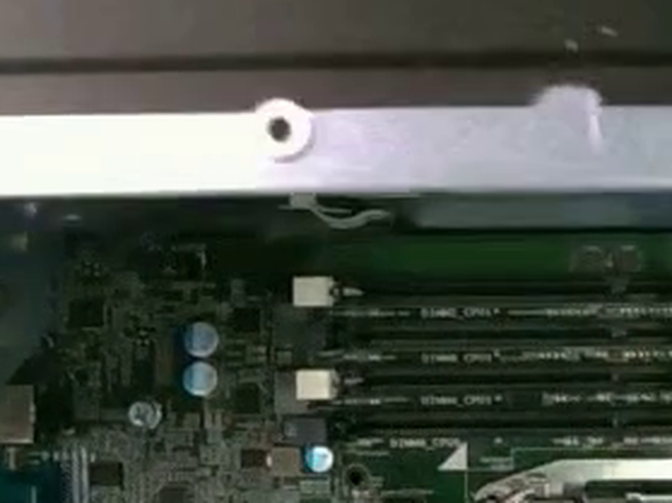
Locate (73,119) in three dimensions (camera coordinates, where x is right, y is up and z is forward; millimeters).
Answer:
(-21, 11, 77)

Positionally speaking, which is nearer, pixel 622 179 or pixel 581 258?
pixel 622 179

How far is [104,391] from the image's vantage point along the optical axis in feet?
0.738

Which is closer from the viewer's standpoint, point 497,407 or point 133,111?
point 133,111

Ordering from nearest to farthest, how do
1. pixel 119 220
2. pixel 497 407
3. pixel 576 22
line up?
pixel 576 22, pixel 119 220, pixel 497 407

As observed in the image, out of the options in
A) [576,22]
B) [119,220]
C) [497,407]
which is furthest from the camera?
[497,407]

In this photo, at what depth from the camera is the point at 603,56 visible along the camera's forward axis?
0.246ft

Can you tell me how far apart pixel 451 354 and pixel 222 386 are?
54 millimetres

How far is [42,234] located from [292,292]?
6.8cm

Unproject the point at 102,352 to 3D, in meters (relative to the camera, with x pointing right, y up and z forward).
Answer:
(-0.055, -0.024, 0.225)

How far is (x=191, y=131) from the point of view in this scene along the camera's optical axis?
0.252 ft

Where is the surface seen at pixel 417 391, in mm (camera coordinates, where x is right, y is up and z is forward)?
(19, -32, 220)

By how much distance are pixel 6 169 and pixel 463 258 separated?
155 mm

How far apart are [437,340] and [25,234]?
97 mm

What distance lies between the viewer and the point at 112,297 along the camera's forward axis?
8.91 inches

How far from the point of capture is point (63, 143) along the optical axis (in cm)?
7.7

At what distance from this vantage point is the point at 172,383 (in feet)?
0.736

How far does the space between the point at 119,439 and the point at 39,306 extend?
0.197 feet

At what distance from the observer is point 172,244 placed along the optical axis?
0.743ft

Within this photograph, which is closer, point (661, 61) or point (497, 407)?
point (661, 61)

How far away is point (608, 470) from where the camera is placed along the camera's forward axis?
217mm

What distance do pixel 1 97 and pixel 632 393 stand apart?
176 millimetres

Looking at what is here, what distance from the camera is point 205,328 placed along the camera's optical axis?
216mm
